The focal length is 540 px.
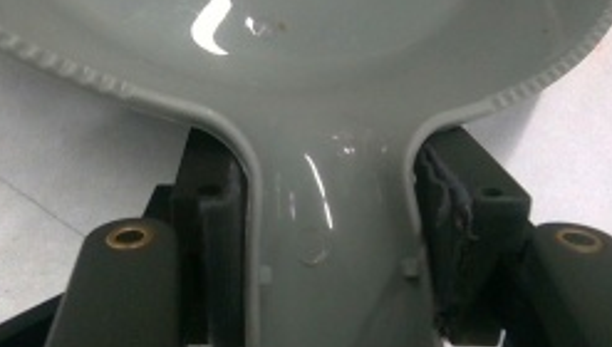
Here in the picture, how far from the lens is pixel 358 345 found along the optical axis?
77mm

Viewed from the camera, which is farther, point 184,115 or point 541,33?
point 541,33

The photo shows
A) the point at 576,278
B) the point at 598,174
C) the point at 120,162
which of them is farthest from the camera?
the point at 598,174

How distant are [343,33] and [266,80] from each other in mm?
22

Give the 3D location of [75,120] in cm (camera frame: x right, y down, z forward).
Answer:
(-4.7, -1.1, 10.8)

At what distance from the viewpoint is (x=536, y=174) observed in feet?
0.445

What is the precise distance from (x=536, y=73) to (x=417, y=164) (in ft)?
0.108

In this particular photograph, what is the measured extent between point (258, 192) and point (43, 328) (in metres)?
0.036

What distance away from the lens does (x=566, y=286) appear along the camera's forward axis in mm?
65

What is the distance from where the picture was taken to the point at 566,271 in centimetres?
6.8

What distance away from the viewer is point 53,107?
108 millimetres

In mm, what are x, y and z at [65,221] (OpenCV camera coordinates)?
(-47, 9, 103)

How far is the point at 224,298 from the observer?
0.076 metres

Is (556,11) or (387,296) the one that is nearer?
(387,296)

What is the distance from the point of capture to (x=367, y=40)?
0.122 metres

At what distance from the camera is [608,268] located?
68 millimetres

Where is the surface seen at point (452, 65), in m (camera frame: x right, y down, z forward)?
(0.030, -0.022, 0.114)

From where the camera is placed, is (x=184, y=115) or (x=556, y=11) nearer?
(x=184, y=115)

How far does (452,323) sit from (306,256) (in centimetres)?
2.4

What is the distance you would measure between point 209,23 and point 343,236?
5.5 centimetres

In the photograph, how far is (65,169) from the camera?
0.105m

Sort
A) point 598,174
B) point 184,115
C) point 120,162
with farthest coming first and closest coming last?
point 598,174
point 120,162
point 184,115
